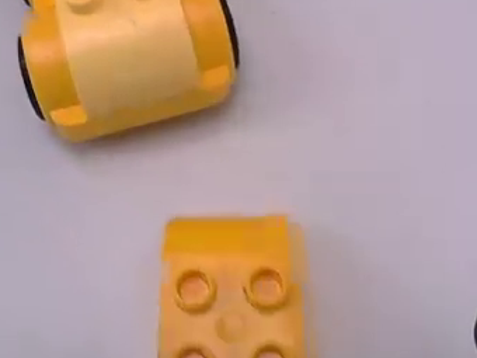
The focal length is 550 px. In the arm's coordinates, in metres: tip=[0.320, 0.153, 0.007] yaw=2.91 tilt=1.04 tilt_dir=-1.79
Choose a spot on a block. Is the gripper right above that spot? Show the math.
Block: pixel (233, 330)
Spot straight below the gripper: (229, 339)
Gap right in the image ≈ 0.001 m
Gap up in the image ≈ 0.001 m
Image right, in the arm's axes = (cos(yaw), sin(yaw)) = (cos(2.91), sin(2.91)) = (-0.973, 0.230)
Image up, in the arm's axes = (-sin(yaw), cos(yaw)) = (-0.230, -0.973)
Move = gap right * image right + gap up * image up = 0.001 * (-0.973, 0.230) + 0.001 * (-0.230, -0.973) = (-0.001, -0.001) m
Goal = tip + move = (0.320, 0.153) + (-0.001, -0.001) = (0.319, 0.152) m
Length of the move = sqrt((-0.001)^2 + (-0.001)^2) = 0.001 m
Lined up (within 0.02 m)? 0.001 < 0.02, so yes
